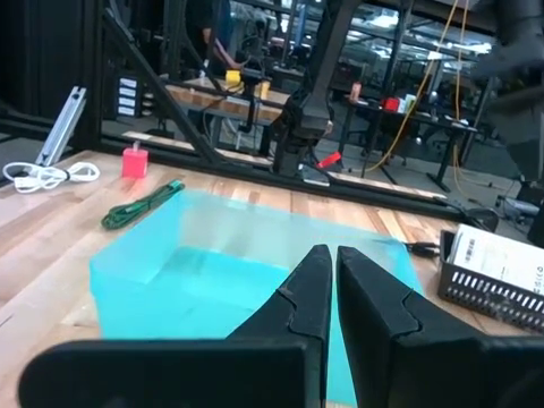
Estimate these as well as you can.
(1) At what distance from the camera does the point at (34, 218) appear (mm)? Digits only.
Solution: 439
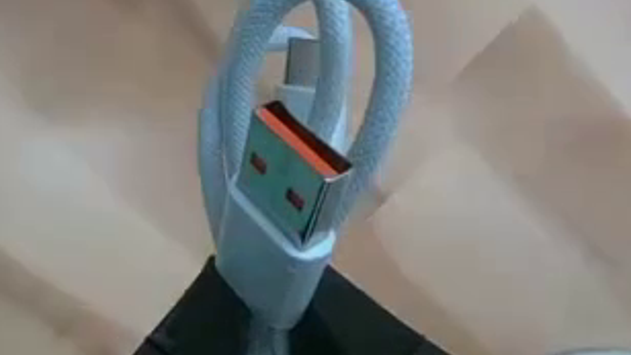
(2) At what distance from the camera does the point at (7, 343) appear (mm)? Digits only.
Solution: 215
